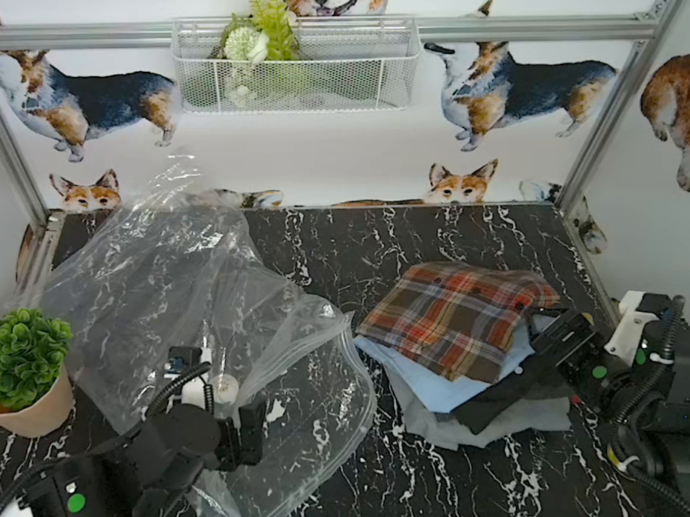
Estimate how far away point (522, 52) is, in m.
1.01
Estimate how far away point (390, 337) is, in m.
0.91
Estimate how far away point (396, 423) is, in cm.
92.7
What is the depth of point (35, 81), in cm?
102.3
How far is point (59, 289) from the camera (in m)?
1.11
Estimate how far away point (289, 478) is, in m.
0.87
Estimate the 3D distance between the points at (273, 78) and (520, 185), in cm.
68.6
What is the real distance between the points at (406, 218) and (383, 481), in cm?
58.6
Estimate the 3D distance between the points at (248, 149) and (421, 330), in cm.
51.2
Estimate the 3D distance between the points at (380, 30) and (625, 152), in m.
0.58
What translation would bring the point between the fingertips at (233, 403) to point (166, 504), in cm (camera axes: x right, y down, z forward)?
-4.8, 4.8, -18.9
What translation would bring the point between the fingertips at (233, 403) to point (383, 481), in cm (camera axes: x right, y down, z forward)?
22.2, 15.6, 13.4
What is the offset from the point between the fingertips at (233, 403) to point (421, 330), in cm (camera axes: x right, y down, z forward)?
29.0, -7.2, 17.3
